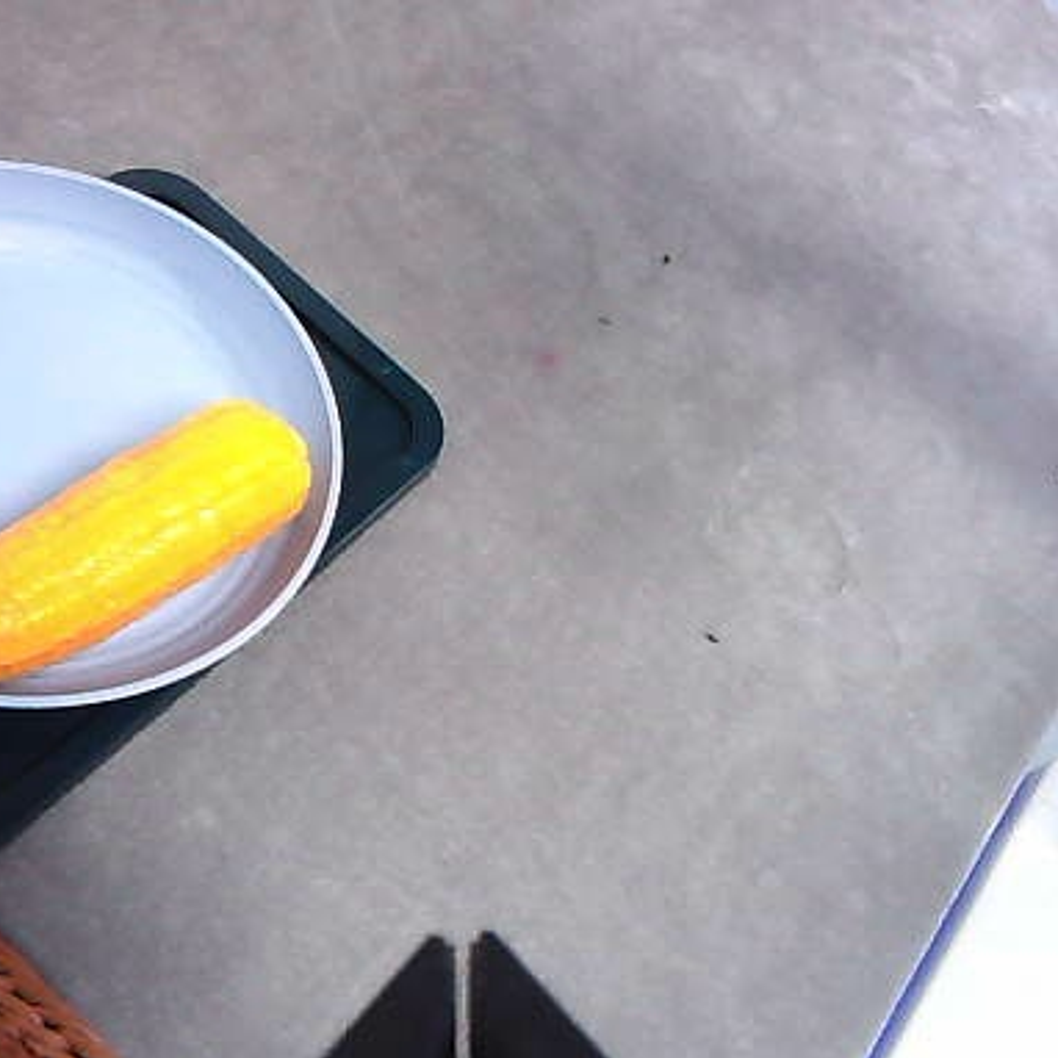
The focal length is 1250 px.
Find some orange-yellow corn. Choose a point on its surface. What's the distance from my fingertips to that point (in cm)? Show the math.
Where the fingertips would meet: pixel (474, 968), depth ≈ 12.3 cm
Orange-yellow corn: pixel (175, 505), depth ≈ 39.4 cm
Forward = object depth - fingertip depth = 39.4 - 12.3 = 27.1 cm
Right of the fingertips ≈ -9.1 cm
Down from the fingertips ≈ -8.0 cm
Distance = √(forward² + right² + down²) = √(27.1² + (-9.1)² + (-8.0)²) = 29.7 cm
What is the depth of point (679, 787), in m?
0.456
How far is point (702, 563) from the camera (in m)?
0.504
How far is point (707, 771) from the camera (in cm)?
46.2
